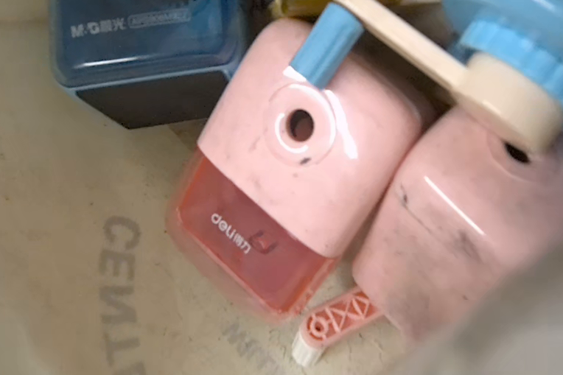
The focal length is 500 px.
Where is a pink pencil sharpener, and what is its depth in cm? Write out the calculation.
Pixel: (298, 155)
Edge pixels: (207, 123), (366, 219)
Apparent span = √((366 - 207)² + (219 - 123)²) = 186 px
Real span ≈ 4.6 cm
Depth = focal length × real span / apparent span = 500 × 4.6 / 186 = 12.4 cm
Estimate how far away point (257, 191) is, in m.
0.12
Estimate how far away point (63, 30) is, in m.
0.13
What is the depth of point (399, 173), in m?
0.12
